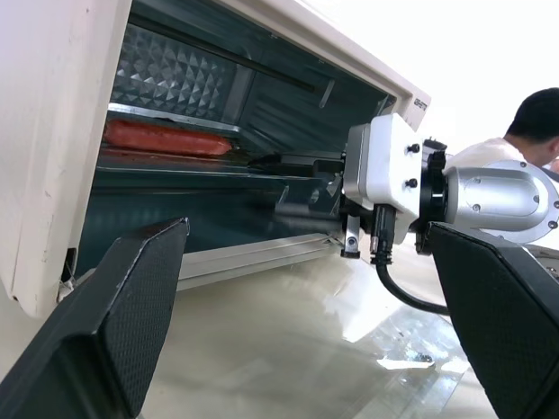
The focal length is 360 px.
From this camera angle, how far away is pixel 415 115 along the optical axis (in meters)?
0.321

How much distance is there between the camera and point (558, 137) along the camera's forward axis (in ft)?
3.503

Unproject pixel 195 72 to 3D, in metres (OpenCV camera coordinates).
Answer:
(-0.089, -0.146, 0.376)

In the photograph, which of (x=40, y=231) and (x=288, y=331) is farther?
(x=288, y=331)

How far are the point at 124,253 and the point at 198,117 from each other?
359 mm

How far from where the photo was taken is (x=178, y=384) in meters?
0.196

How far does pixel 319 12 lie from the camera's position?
209mm

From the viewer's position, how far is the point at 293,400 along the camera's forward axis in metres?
0.218

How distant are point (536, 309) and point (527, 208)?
0.192 metres

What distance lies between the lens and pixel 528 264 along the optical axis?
2.75 inches

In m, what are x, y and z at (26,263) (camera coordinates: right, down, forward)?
(-0.117, 0.025, 0.163)

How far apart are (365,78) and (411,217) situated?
10.9 centimetres

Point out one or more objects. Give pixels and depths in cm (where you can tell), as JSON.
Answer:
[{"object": "person", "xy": [535, 127]}, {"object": "sausage tray", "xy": [207, 164]}, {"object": "red sausage", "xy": [166, 138], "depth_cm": 31.9}]

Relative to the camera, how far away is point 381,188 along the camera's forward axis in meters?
0.190

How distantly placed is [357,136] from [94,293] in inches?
6.98

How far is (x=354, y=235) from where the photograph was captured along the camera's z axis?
0.868 feet

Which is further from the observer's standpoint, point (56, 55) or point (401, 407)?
point (401, 407)

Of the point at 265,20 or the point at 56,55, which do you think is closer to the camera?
the point at 56,55
